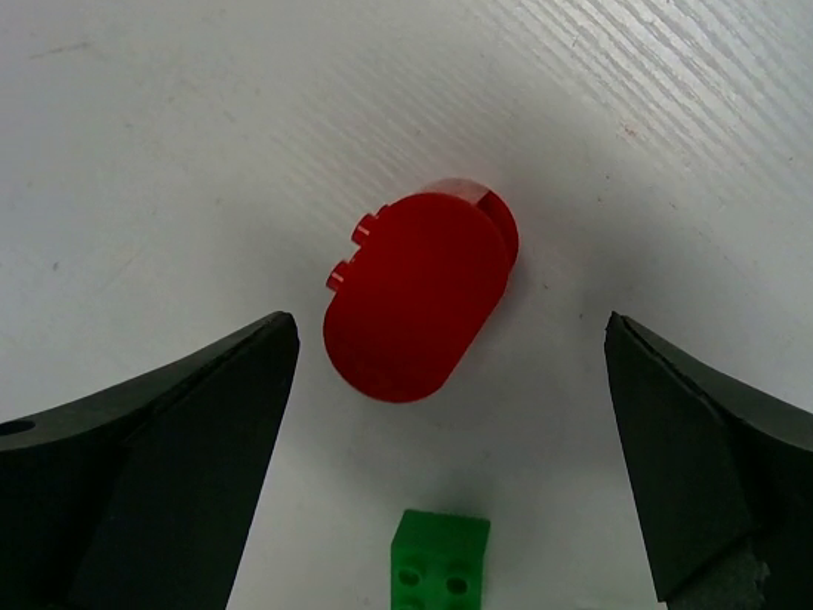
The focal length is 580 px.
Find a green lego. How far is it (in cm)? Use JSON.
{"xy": [439, 550], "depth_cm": 19.3}
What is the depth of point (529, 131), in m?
0.170
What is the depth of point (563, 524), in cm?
20.2
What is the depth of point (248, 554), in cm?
22.8
